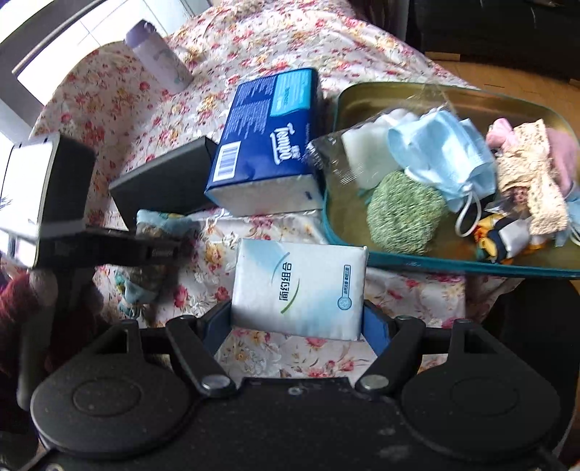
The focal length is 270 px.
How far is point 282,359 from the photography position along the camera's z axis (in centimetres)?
21.1

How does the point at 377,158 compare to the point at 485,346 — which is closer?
the point at 485,346

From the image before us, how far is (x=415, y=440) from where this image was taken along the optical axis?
0.037 meters

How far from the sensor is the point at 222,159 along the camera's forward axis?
231mm

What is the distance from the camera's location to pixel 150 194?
291mm

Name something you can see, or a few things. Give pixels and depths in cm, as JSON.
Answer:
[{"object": "tray", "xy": [435, 263], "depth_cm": 17.4}, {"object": "white tissue pack", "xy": [299, 290], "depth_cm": 12.5}]

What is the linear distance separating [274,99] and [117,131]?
0.380m

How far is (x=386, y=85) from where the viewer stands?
25.2 centimetres

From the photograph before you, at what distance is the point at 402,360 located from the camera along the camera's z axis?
64mm

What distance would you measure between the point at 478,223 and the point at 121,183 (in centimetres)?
38.9

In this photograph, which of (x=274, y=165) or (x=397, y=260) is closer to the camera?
(x=397, y=260)

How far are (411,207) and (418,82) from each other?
22.1cm

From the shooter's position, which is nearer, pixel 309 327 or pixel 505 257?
pixel 309 327

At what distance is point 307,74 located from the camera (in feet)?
0.807

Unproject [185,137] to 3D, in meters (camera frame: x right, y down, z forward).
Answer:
(-0.175, -0.159, 0.380)

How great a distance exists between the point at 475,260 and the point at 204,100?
1.492 ft

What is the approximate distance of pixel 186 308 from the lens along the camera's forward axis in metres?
0.260

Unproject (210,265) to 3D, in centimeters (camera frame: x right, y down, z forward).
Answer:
(-8.8, 2.7, 26.8)
